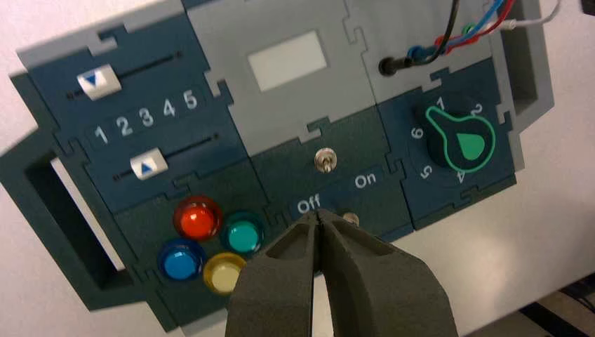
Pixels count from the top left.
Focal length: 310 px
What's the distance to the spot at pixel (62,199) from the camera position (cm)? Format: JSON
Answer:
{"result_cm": 21.0}
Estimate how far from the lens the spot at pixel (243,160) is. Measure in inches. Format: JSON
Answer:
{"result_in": 8.3}
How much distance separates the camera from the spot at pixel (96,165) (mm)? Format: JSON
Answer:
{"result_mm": 194}
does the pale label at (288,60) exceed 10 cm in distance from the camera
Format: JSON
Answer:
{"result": true}
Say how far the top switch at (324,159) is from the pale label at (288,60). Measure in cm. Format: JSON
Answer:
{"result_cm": 7.3}
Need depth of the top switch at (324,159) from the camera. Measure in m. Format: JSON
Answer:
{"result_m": 0.221}
